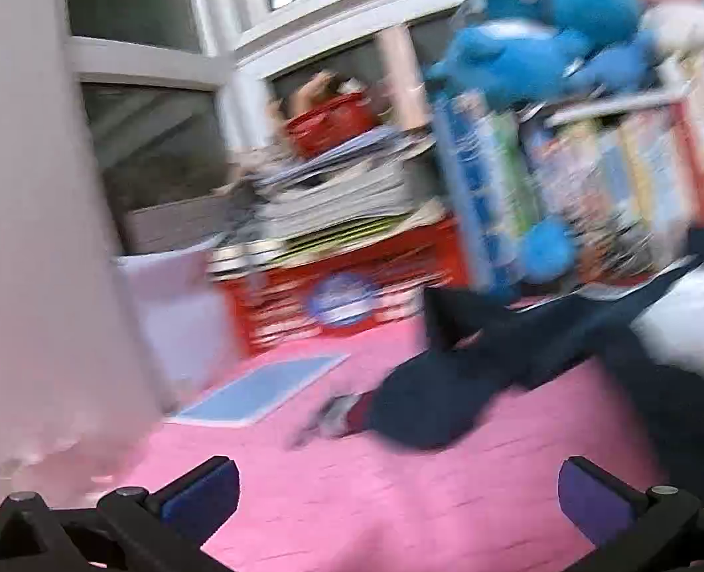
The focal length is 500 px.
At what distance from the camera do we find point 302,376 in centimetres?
57.1

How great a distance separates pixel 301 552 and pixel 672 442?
210 millimetres

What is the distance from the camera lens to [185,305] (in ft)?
2.181

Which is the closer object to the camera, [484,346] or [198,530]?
[198,530]

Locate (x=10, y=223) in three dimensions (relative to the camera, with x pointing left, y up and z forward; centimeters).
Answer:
(35.9, 7.6, 42.9)

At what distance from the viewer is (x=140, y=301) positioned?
0.589m

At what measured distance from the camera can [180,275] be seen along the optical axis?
66.7 cm

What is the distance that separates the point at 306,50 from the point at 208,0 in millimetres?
249

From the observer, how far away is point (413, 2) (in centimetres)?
76.5

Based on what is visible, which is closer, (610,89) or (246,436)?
(246,436)

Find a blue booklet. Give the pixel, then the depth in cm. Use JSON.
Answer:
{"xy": [265, 391], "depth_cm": 56.3}

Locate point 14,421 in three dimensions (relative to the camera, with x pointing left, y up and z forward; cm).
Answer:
(32.7, -11.6, 38.2)

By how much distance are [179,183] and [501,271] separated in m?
0.507

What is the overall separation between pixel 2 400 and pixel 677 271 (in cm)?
72.2

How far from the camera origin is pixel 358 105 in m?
0.673

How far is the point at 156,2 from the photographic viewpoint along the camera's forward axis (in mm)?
770

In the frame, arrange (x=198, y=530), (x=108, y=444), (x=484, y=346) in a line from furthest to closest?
1. (x=108, y=444)
2. (x=484, y=346)
3. (x=198, y=530)

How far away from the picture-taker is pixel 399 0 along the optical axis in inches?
30.42

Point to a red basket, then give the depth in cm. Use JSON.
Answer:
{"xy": [338, 298], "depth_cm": 68.7}
